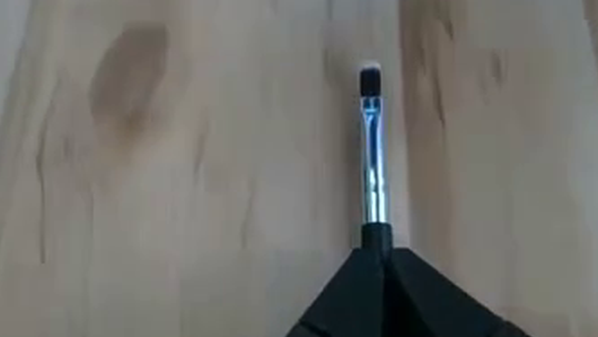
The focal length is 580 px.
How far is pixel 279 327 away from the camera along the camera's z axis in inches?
4.33

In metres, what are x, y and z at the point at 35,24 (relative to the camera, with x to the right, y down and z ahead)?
(-0.064, -0.035, 0.145)

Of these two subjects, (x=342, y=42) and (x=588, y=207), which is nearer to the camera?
(x=588, y=207)

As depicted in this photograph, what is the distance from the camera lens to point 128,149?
12.9cm

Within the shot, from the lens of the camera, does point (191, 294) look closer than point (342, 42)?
Yes

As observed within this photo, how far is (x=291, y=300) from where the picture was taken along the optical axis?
4.40 inches

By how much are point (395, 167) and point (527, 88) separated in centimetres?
3.5

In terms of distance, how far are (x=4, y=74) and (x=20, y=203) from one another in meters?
0.034

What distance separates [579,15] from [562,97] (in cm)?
2.3

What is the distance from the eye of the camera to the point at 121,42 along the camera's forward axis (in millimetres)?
141

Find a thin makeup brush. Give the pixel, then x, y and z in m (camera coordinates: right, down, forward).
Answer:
[374,162], at (0.016, -0.001, 0.120)

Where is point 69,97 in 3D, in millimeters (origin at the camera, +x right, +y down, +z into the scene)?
(-52, -16, 136)

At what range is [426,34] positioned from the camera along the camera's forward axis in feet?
0.436

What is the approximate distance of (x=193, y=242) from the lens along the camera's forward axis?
118mm

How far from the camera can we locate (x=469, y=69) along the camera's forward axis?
128 mm

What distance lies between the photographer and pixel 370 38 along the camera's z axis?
134 mm

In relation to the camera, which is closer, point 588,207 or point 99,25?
point 588,207
